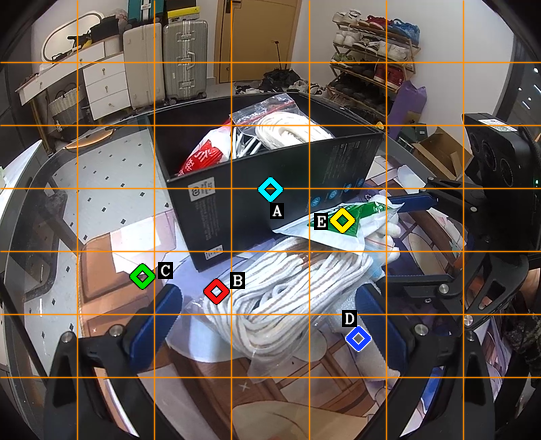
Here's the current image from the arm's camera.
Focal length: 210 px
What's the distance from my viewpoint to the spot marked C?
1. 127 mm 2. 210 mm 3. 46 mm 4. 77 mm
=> 1.
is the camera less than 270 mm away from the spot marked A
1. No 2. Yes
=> 2.
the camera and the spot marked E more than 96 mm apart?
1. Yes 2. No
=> 1.
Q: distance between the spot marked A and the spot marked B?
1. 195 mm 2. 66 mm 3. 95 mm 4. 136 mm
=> 2.
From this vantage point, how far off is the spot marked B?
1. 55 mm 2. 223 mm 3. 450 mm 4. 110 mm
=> 4.
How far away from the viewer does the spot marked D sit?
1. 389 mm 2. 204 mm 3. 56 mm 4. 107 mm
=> 4.
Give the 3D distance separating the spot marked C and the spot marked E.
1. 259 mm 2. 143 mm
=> 2.
